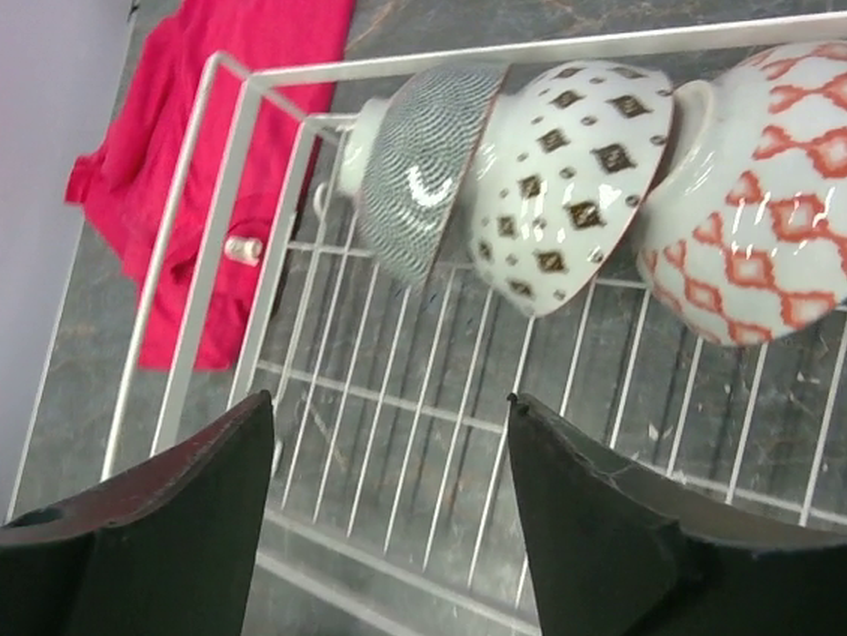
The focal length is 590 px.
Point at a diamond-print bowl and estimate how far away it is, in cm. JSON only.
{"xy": [754, 236], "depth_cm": 18.5}
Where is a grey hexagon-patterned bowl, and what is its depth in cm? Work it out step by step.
Location: (435, 119)
Edges: (381, 263), (456, 63)
Span in pixels = sqrt((456 - 381)^2 + (263 - 63)^2) = 214 px
Real span ≈ 9.2 cm
Depth = focal length * real span / span in pixels = 590 * 9.2 / 214 = 25.4 cm
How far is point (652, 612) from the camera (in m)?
0.068
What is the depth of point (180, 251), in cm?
50.0
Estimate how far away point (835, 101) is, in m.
0.173
